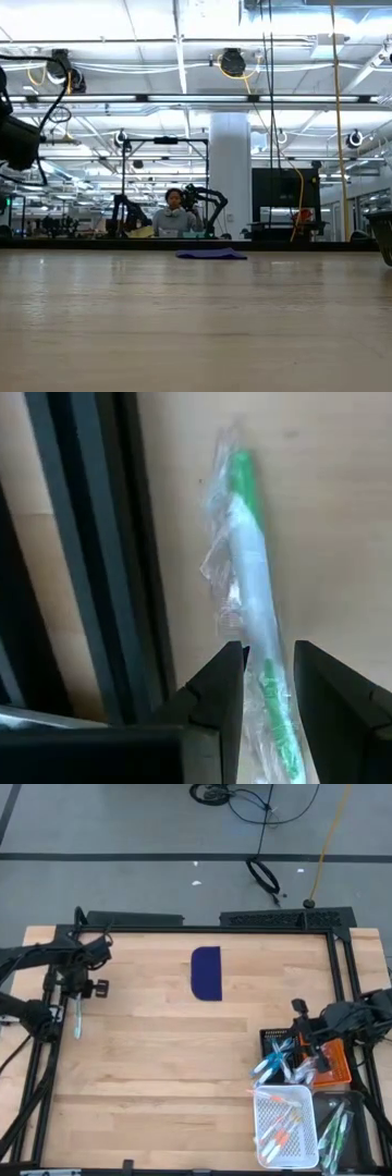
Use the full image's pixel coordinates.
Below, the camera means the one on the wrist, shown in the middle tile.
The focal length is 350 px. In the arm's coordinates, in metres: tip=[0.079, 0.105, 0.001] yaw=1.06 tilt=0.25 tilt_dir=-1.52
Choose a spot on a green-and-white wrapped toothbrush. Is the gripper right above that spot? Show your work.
Green-and-white wrapped toothbrush: at (249, 565)
Where the gripper would land: (265, 649)
Offset right in the picture ≈ -0.007 m
Offset up in the picture ≈ 0.026 m
Picture right, in the arm's axes = (cos(yaw), sin(yaw)) = (cos(1.06), sin(1.06)) = (0.489, 0.872)
Picture up, in the arm's axes = (-sin(yaw), cos(yaw)) = (-0.872, 0.489)
Move = offset right × picture right + offset up × picture up = -0.007 × (0.489, 0.872) + 0.026 × (-0.872, 0.489) = (-0.026, 0.007) m
Goal = tip + move = (0.079, 0.105) + (-0.026, 0.007) = (0.053, 0.112) m
Distance to move = √((-0.026)² + 0.007²) = 0.027 m
Lined up (within 0.02 m)? 0.027 ≥ 0.02, so no
